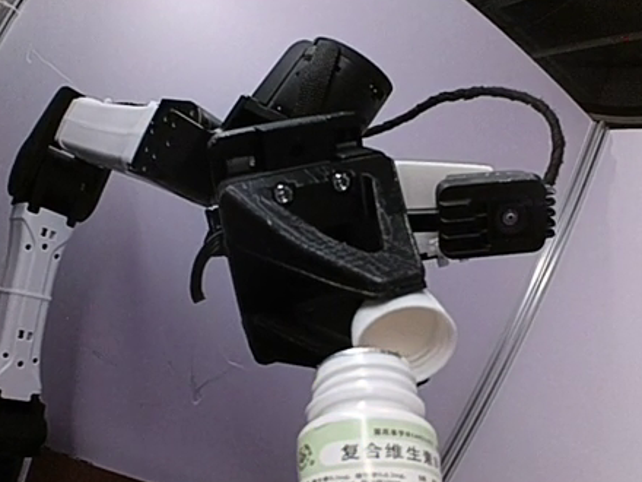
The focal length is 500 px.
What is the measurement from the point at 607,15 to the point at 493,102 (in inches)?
103.64

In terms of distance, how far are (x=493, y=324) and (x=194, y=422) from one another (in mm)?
576

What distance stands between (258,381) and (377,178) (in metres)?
0.643

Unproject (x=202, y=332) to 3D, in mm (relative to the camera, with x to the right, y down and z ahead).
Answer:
(-178, 134, 716)

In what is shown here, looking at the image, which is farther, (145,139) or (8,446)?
(8,446)

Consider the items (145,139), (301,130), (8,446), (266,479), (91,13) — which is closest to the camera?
(301,130)

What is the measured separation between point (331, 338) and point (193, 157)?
16.6 centimetres

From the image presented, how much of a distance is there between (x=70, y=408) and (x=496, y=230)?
68.8 cm

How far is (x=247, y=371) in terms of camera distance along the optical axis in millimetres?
746

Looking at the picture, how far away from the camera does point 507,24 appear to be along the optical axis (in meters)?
3.111

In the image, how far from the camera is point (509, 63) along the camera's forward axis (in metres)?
0.831

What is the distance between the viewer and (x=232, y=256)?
0.177 meters

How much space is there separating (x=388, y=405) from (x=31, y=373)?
47.2cm

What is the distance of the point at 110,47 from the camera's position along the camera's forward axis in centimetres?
61.6

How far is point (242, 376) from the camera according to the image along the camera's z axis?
74.5 centimetres

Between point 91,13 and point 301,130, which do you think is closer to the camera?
point 301,130

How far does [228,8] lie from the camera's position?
0.662 meters

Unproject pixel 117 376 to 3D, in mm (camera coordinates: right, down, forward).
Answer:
(-305, 195, 677)

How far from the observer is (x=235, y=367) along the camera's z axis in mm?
740

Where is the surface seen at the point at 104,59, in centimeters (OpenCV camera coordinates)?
(-30.4, -25.2, 61.6)

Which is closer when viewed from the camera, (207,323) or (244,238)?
(244,238)

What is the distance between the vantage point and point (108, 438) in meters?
0.678

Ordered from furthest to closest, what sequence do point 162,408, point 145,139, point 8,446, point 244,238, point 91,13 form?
point 162,408 → point 91,13 → point 8,446 → point 145,139 → point 244,238
